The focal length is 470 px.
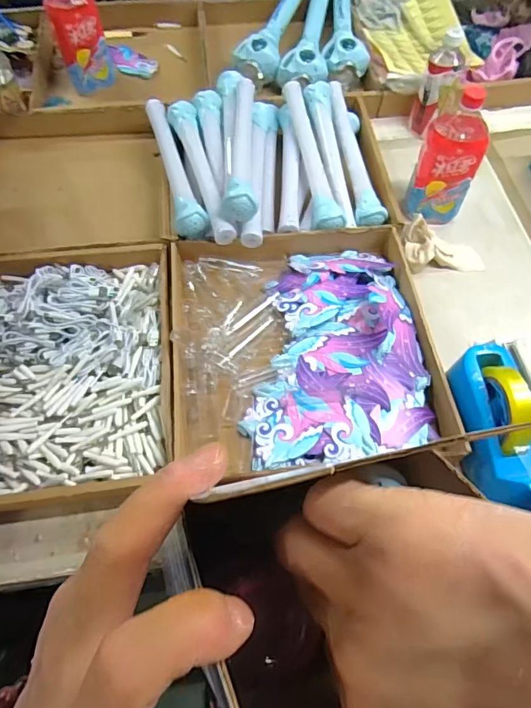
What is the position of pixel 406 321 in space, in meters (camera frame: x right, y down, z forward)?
(0.208, -0.047, 0.692)

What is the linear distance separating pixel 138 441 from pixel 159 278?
250 mm

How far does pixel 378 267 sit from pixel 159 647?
0.69 metres

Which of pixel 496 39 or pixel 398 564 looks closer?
pixel 398 564

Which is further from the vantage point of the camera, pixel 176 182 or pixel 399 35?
pixel 399 35

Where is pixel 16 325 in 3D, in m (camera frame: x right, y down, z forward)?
(-0.348, -0.040, 0.655)

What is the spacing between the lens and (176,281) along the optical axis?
713 mm

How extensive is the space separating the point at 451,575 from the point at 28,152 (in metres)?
0.99

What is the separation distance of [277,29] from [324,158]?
1.300 feet

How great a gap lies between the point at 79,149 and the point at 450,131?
26.11 inches

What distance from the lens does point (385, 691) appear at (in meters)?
0.12

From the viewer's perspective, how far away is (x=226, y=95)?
856 mm

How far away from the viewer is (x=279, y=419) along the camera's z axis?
635 millimetres

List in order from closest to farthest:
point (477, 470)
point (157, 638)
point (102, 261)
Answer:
point (157, 638) → point (477, 470) → point (102, 261)

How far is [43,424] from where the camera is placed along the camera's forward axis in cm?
61.3

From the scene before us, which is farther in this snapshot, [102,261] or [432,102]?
[432,102]

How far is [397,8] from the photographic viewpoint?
1062mm

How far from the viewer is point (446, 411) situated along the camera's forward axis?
2.026 feet

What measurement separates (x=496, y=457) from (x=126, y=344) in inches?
19.81

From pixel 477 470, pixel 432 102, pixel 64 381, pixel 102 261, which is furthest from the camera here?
pixel 432 102

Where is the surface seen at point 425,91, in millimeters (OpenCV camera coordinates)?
(297, -487, 870)

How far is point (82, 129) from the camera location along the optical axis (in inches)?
35.09

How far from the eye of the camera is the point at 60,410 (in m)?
0.63
